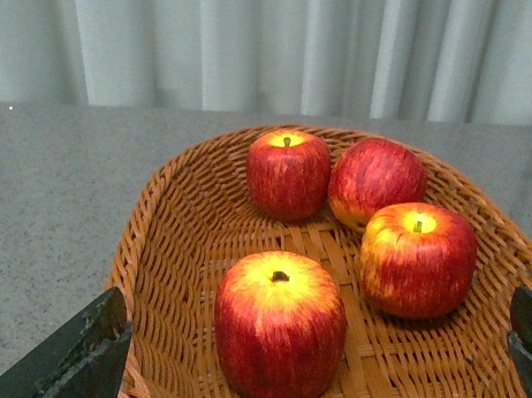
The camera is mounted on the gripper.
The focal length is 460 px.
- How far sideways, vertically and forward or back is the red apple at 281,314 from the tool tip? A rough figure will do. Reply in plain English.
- 0 in left, 3 in down and 3 in forward, relative to the hand.
